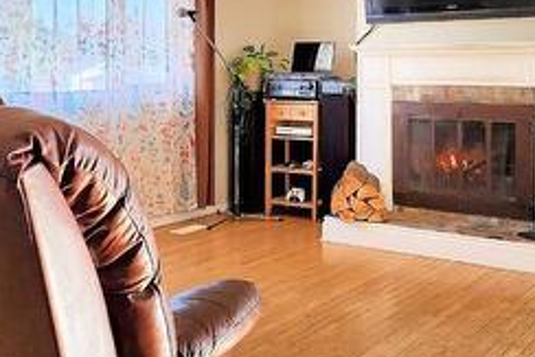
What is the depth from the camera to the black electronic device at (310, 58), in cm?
566.0
